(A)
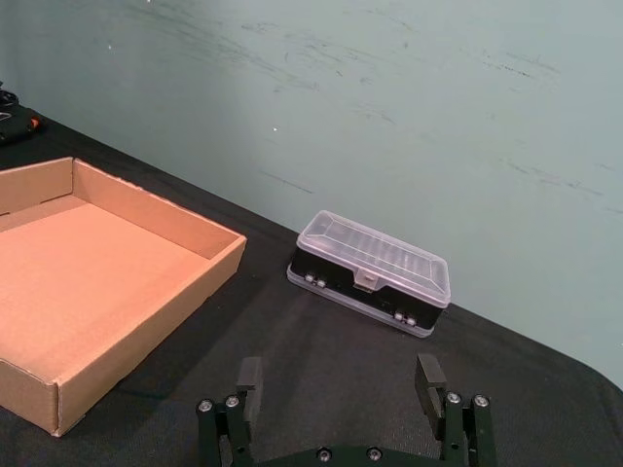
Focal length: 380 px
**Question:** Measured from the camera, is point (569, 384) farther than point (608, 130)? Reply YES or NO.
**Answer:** NO

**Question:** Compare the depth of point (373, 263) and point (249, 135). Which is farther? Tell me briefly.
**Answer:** Looks like point (249, 135).

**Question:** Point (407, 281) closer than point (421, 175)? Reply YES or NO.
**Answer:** YES

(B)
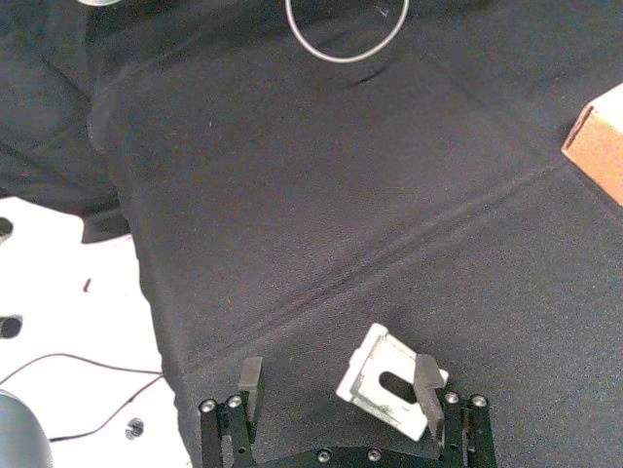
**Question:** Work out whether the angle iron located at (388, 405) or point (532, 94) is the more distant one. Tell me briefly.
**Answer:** point (532, 94)

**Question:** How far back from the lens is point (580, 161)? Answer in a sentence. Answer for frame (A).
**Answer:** That's 22.7in.

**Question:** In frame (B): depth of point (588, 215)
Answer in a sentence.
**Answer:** Its depth is about 8.4in.

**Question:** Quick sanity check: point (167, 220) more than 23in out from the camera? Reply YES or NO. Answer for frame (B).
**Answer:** NO

